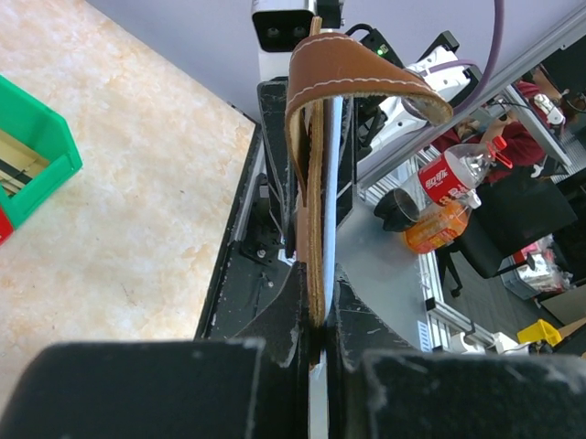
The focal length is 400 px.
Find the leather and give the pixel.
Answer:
(328, 73)

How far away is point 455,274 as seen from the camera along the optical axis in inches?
110.90

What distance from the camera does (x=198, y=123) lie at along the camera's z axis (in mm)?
739

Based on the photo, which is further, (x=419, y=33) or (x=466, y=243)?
(x=466, y=243)

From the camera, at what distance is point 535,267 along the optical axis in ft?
10.80

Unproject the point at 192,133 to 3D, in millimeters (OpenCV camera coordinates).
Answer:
(-176, -153, 713)

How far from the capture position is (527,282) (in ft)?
11.92

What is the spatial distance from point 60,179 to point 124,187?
9.7 centimetres

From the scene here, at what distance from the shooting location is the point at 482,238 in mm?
2639

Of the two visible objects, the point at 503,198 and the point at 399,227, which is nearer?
the point at 399,227

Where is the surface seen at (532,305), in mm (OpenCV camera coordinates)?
(2510, 908, 3959)

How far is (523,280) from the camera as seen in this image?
3651 millimetres

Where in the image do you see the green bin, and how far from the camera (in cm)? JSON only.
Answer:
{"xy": [35, 128], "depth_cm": 47.1}

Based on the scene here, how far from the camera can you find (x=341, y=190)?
293mm

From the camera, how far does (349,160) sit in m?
0.30

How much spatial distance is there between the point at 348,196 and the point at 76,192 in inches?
14.94

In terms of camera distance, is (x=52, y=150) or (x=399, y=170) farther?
(x=399, y=170)

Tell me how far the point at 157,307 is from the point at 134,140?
0.27 metres

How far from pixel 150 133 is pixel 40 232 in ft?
0.82
